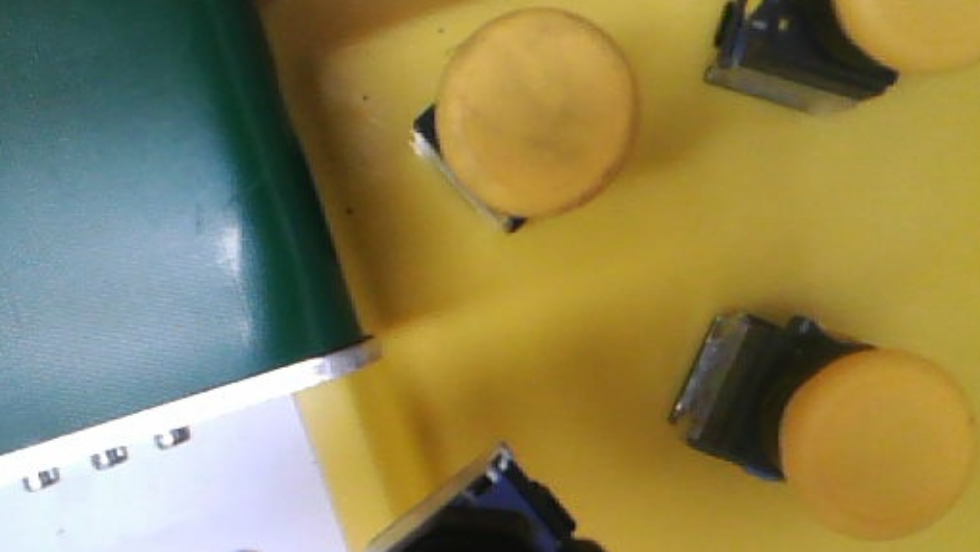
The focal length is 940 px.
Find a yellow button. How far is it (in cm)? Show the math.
Location: (535, 106)
Edges: (536, 10), (536, 216)
Size in the image = 216 - 10 = 206 px
True size: about 3.8 cm
Depth = focal length * true size / size in the image = 940 * 3.8 / 206 = 17.3 cm
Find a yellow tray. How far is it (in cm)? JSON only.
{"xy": [873, 218], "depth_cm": 26.2}
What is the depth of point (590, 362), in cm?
26.3
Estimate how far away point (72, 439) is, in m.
0.19
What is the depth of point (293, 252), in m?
0.19
